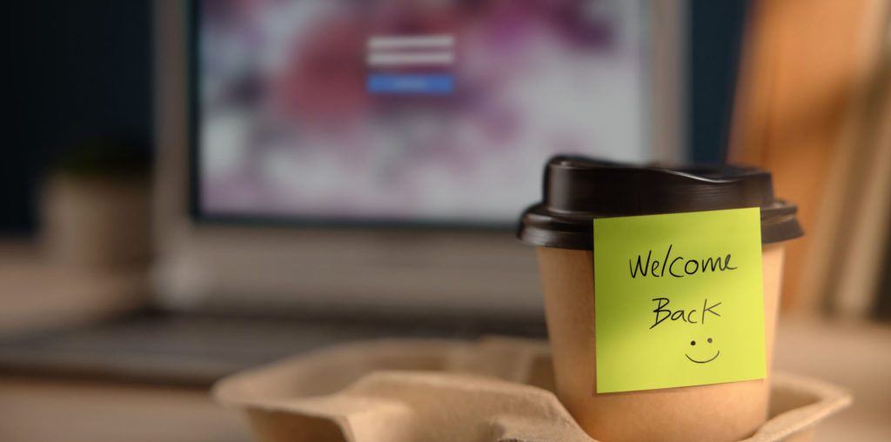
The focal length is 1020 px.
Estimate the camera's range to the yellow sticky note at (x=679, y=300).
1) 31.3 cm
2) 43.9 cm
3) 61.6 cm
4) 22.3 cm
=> 1
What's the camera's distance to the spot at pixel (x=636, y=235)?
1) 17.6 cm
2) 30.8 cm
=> 2
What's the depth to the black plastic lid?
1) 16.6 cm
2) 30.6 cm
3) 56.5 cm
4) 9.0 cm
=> 2
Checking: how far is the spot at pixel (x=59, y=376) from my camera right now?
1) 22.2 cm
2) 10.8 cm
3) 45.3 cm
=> 3
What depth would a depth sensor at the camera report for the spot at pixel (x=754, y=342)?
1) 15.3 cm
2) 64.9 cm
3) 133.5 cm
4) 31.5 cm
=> 4
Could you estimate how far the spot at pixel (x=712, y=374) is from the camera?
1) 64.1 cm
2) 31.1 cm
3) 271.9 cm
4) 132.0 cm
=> 2
